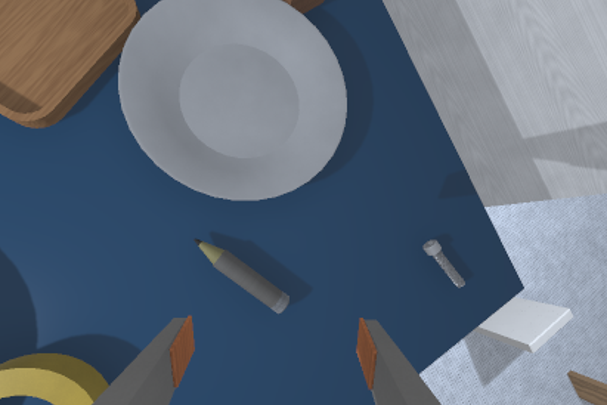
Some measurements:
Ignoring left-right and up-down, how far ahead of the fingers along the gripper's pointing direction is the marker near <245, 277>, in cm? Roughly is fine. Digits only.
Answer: 11
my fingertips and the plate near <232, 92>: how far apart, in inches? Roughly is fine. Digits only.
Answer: 9
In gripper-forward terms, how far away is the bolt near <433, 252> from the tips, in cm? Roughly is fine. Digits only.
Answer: 16
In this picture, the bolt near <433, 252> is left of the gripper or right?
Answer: right
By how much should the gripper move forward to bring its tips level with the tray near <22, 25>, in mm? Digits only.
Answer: 154
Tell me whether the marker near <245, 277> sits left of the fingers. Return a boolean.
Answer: True
